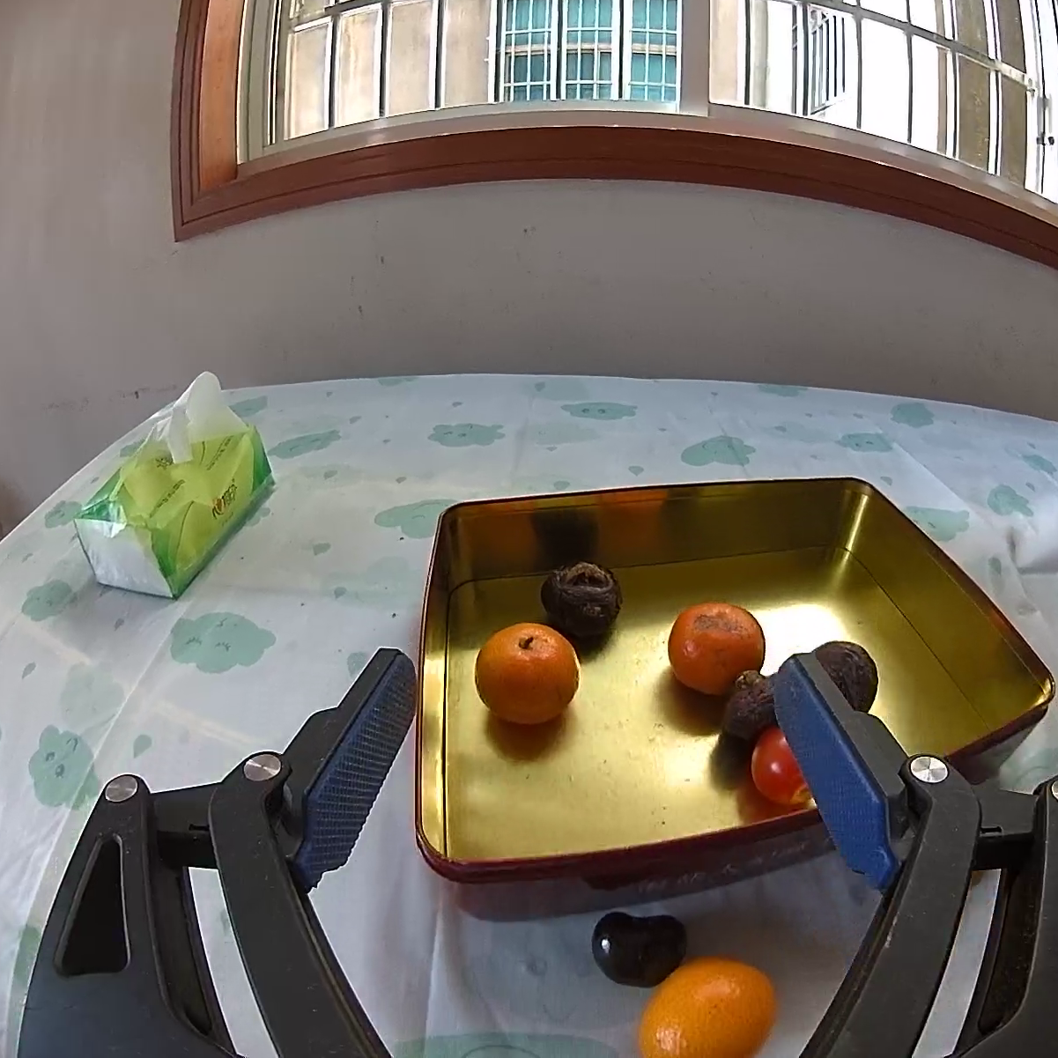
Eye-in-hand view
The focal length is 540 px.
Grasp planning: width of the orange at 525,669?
About 4.0 cm.
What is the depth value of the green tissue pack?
About 24.3 cm.
